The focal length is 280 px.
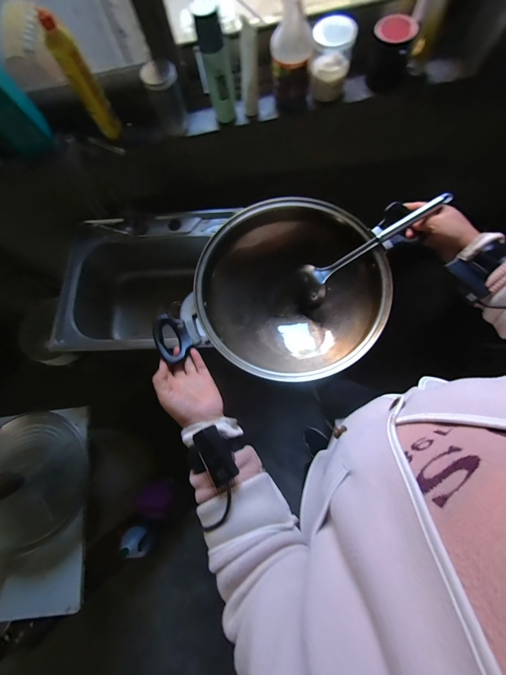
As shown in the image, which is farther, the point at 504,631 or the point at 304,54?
the point at 304,54

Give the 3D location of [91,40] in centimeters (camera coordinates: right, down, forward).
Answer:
(-33.1, -61.0, 57.5)

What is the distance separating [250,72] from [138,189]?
1.293 feet

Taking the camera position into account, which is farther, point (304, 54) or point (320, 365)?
point (304, 54)

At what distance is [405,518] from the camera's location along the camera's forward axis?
0.200 metres

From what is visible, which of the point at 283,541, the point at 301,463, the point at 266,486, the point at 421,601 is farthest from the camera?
the point at 301,463

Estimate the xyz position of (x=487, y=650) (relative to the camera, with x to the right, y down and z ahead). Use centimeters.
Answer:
(10.8, 14.4, 12.9)

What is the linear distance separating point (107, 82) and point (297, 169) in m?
0.495

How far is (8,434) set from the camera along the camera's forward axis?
769 millimetres

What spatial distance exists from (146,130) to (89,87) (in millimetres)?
132

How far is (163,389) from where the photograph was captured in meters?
0.410

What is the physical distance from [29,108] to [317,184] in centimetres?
71.5

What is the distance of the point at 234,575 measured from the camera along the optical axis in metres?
0.312

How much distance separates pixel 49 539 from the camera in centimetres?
74.9

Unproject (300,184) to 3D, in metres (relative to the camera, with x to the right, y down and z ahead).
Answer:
(0.140, -0.449, 0.824)

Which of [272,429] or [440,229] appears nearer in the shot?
[440,229]

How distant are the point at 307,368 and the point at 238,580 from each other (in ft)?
1.059

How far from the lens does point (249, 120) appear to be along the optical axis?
70.7 centimetres

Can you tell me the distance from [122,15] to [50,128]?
0.298 m

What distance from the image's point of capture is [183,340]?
51.0 centimetres

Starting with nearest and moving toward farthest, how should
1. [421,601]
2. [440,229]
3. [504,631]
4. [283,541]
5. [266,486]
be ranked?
[504,631], [421,601], [283,541], [266,486], [440,229]

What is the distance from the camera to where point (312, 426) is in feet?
4.326

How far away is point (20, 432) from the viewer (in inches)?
29.79
